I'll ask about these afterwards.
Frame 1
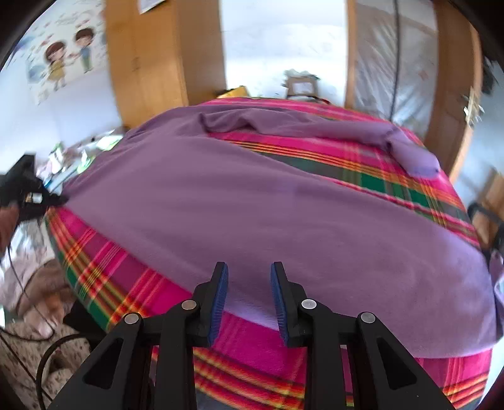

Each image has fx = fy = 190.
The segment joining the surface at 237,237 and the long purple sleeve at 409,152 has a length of 29 centimeters.
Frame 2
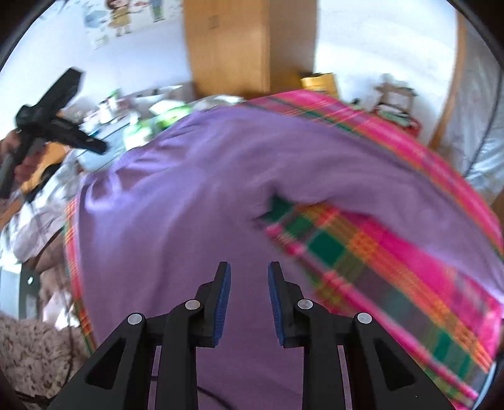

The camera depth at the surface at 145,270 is 17 centimeters.
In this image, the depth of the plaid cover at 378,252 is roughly 18 centimeters.
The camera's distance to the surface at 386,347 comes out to 5 centimeters.
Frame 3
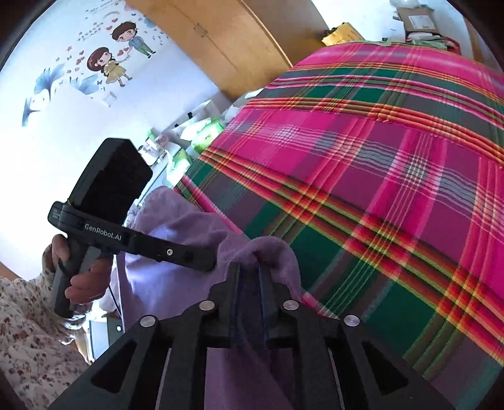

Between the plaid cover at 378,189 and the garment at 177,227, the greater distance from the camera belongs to the garment.
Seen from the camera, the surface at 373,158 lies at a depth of 13 centimeters.
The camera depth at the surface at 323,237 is 13 centimeters.
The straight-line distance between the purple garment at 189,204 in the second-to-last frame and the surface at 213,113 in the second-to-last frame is 25 centimeters.
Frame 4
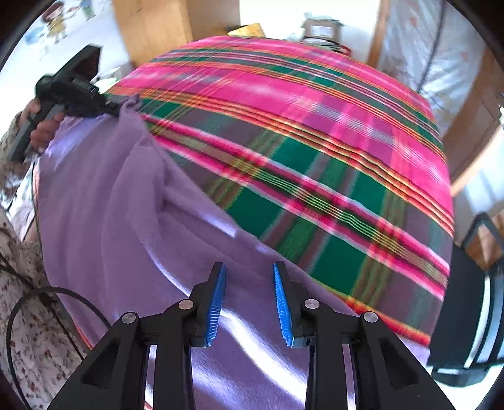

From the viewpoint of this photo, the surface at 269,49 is 34 centimeters away.
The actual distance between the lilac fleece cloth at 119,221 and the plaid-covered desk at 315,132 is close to 21 centimeters.
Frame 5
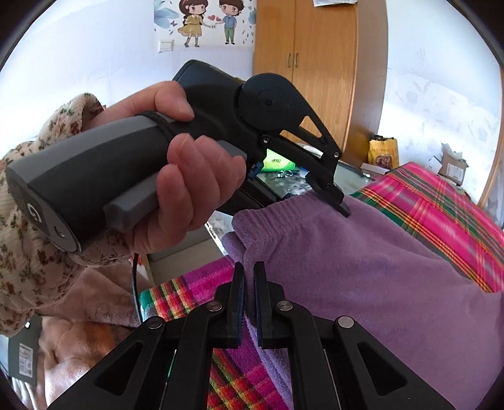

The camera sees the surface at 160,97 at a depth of 7 centimeters.
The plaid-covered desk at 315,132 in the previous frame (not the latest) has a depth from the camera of 19 centimeters.
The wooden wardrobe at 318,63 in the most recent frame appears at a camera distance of 78 centimeters.
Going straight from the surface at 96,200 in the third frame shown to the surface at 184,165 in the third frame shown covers 51 centimeters.
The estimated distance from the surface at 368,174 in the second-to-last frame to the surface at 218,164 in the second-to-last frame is 15 centimeters.
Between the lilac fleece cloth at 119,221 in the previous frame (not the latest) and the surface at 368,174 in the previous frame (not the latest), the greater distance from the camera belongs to the surface at 368,174 in the previous frame (not the latest).
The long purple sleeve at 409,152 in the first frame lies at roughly 21 centimeters from the camera.
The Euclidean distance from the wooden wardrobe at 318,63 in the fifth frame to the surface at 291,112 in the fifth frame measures 107 centimeters.
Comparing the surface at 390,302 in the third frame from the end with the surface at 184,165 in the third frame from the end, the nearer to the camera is the surface at 390,302 in the third frame from the end.
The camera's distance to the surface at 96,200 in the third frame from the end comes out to 14 centimeters.
